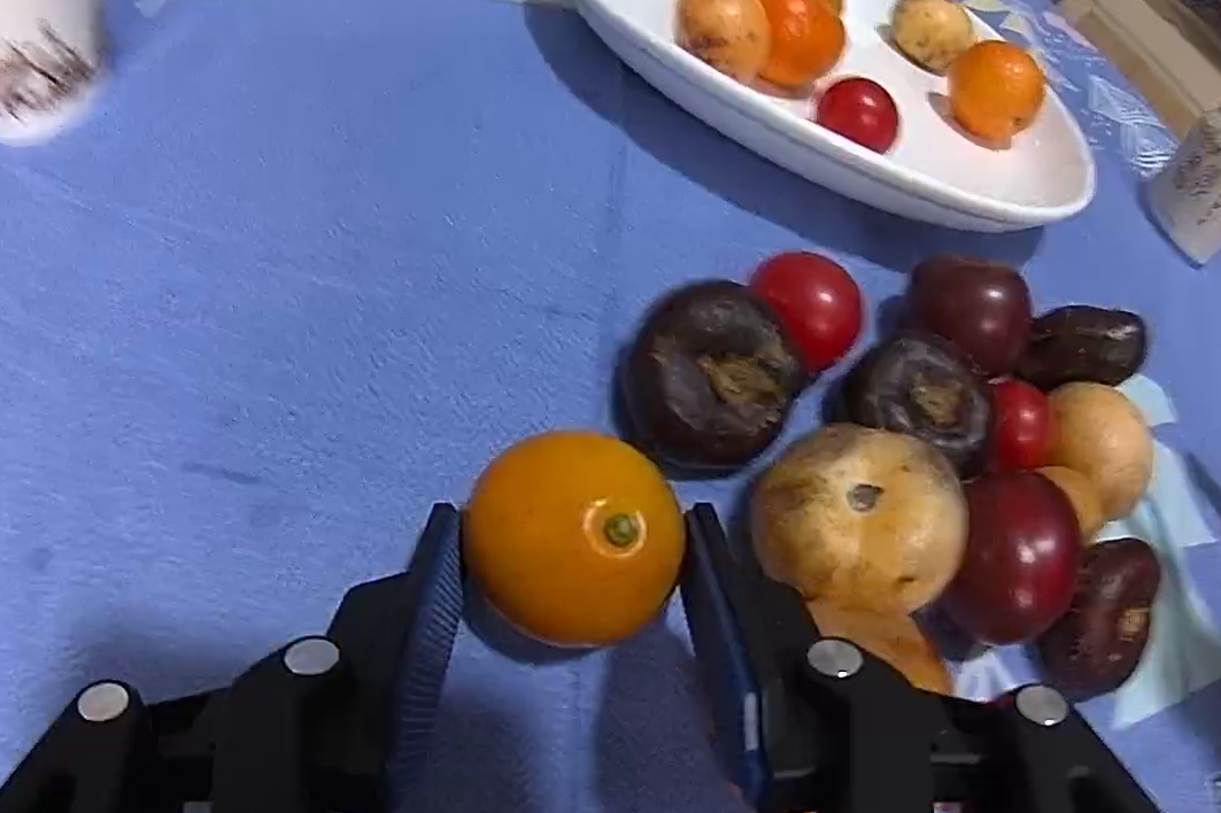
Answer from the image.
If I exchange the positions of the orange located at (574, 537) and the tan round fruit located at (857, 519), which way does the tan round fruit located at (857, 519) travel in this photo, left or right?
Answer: left
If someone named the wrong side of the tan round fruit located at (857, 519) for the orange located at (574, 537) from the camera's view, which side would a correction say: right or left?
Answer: left
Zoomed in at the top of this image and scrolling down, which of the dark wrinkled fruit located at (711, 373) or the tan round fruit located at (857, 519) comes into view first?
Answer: the dark wrinkled fruit
